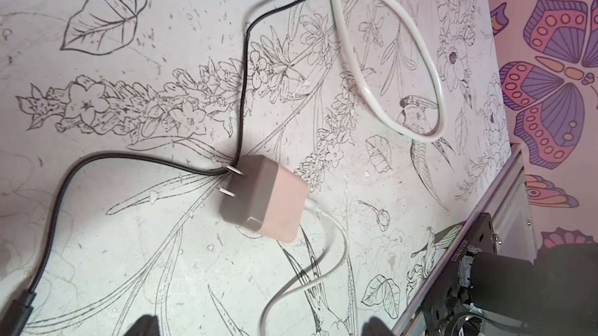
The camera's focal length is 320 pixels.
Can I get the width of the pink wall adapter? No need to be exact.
Looks like 5 centimeters.
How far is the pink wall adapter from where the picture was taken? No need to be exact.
About 19 centimeters.
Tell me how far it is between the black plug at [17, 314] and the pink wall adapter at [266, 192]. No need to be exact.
About 12 centimeters, straight-line.
